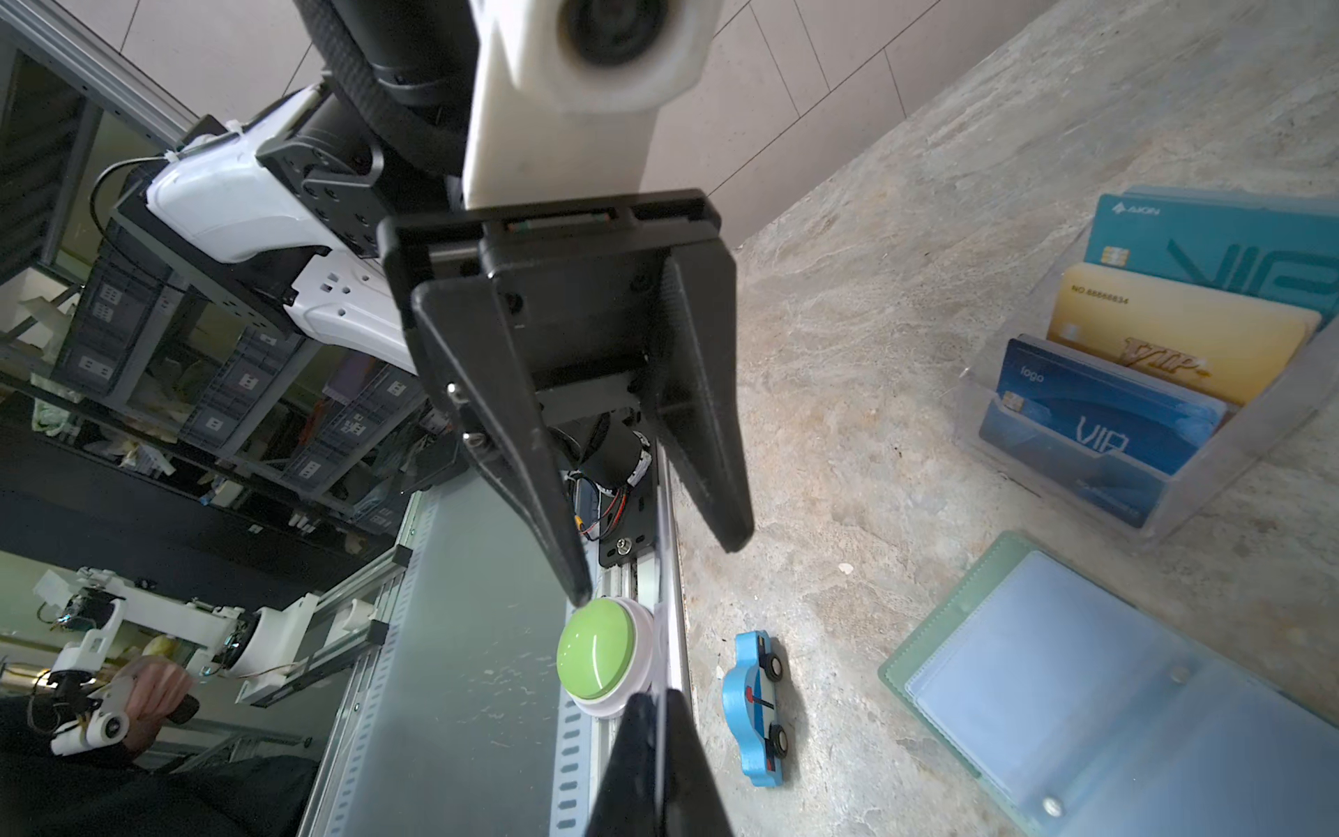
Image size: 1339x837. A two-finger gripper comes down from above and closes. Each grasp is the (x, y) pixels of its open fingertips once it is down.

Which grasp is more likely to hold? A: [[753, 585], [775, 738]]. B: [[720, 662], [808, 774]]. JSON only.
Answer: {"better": "B", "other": "finger_hits_object"}

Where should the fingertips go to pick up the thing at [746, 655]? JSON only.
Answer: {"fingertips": [[745, 628], [763, 797]]}

